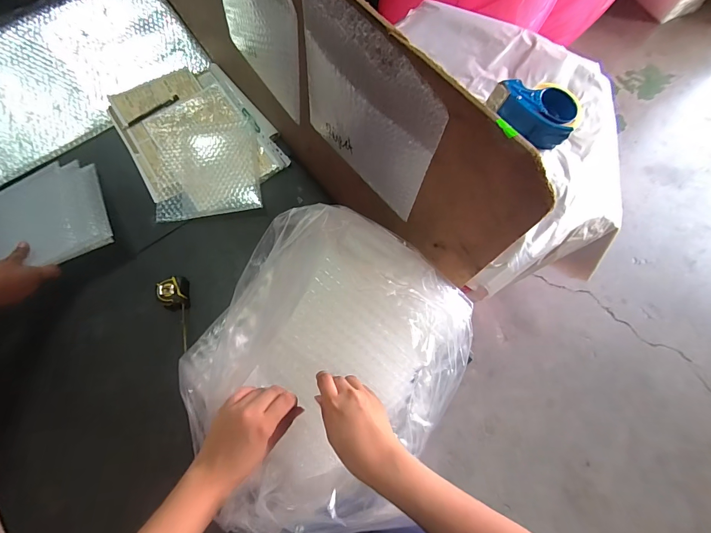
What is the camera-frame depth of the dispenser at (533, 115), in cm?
65.2
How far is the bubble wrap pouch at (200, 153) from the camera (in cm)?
80.6
